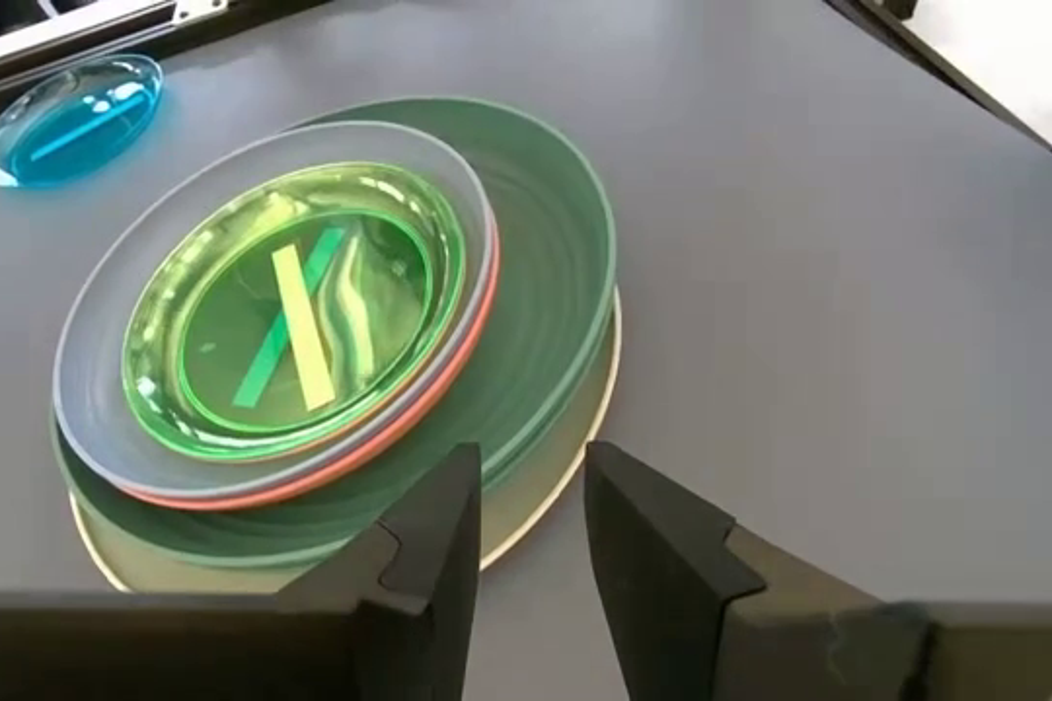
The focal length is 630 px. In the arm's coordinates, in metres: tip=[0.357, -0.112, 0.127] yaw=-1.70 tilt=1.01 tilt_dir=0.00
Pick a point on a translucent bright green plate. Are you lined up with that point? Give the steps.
Translucent bright green plate: pixel (300, 314)
Going straight down, the gripper lands at: (586, 645)
Error right in the picture: about -0.109 m
Error up in the picture: about 0.136 m
Picture right, in the arm's axes = (cos(yaw), sin(yaw)) = (cos(-1.70), sin(-1.70)) = (-0.129, -0.992)
Picture up, in the arm's axes = (-sin(yaw), cos(yaw)) = (0.992, -0.129)
Move = error right * picture right + error up * picture up = -0.109 * (-0.129, -0.992) + 0.136 * (0.992, -0.129) = (0.149, 0.091) m
Target = tip + move = (0.357, -0.112) + (0.149, 0.091) = (0.506, -0.021) m
Distance to move = sqrt(0.149^2 + 0.091^2) = 0.175 m
Lined up (within 0.02 m)? 0.175 >= 0.02, so no
